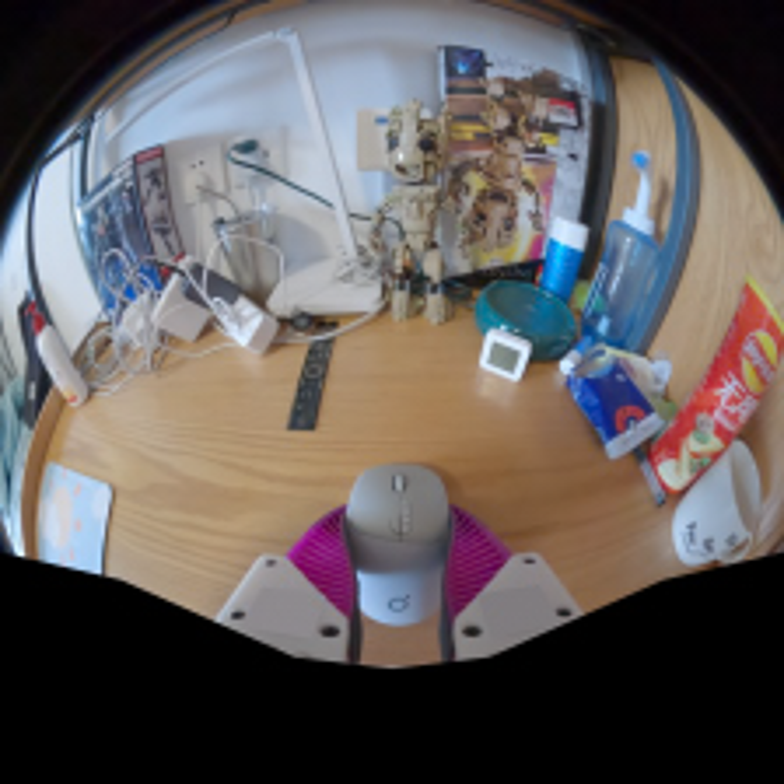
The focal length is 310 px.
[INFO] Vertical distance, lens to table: 0.21 m
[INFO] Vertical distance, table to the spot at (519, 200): 0.14 m
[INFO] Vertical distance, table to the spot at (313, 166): 0.18 m
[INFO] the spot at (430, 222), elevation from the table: 0.11 m
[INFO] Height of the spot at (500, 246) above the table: 0.07 m
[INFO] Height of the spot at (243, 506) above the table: 0.00 m
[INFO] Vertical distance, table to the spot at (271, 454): 0.00 m
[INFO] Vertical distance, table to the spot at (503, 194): 0.15 m
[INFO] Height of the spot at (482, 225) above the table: 0.10 m
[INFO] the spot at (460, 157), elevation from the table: 0.19 m
